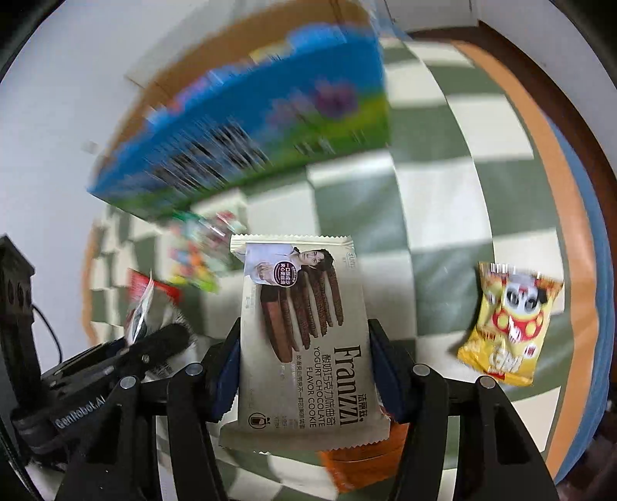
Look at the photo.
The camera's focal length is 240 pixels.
> How far is it from point (236,335) over to the beige Franzzi chocolate cookie packet at (300,332)? A rough figure will do.
3 centimetres
> Can you measure point (144,254) to point (484,113)? A rough figure will do.
51 centimetres
> Point (278,174) and point (208,323): distance? A rough figure will do.
19 centimetres
> How far apart, point to point, are point (336,409) and point (371,170)? A rough figure will do.
21 centimetres
> ok so the beige Franzzi chocolate cookie packet at (300,332) and point (371,170), which one is further away from the camera in this shot
point (371,170)
> Along the viewing direction, how far away is point (144,254)? A rough figure will do.
32 centimetres
> What's the z-distance of point (236,335) from the camera? A rough figure will do.
10 centimetres
